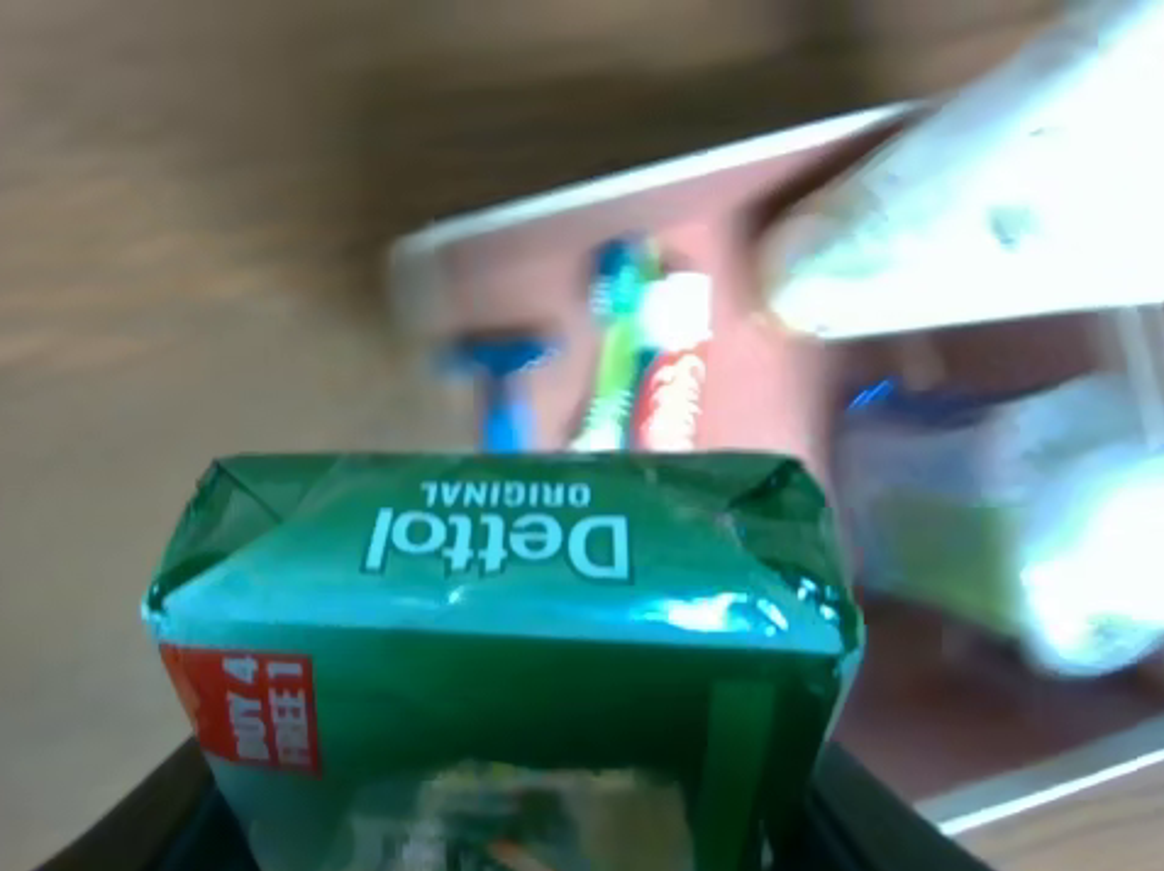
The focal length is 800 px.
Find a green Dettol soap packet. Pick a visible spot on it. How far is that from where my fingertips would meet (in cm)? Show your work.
Where the fingertips would meet: at (469, 721), depth ~ 9.5 cm
Green Dettol soap packet: at (499, 620), depth ~ 5.8 cm
Ahead = object depth - fingertip depth = 5.8 - 9.5 = -3.7 cm
Right of the fingertips ~ 0.3 cm
Down from the fingertips ~ -2.0 cm
Straight-line distance = sqrt(ahead**2 + right**2 + down**2) = sqrt((-3.7)**2 + 0.3**2 + (-2.0)**2) = 4.2 cm
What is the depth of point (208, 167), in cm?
28.2
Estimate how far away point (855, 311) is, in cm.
23.4
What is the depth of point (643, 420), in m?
0.298
